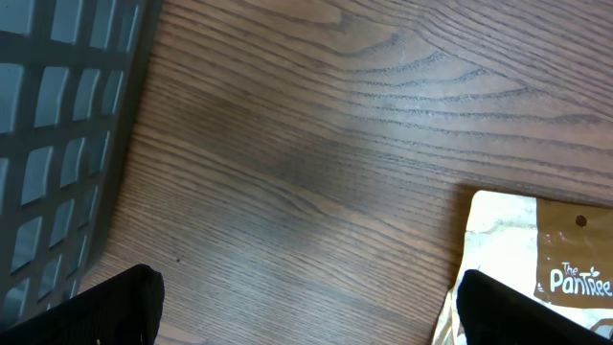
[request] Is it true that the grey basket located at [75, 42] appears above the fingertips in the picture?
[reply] yes
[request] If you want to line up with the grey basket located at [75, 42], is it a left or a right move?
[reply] left
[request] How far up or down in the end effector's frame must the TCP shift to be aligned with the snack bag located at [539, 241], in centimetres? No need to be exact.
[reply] 5 down
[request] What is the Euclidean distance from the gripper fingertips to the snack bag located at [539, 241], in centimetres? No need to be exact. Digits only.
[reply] 18
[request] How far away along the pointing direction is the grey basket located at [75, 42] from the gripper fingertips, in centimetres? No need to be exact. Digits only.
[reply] 7
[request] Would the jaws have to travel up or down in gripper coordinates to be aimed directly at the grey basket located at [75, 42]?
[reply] up
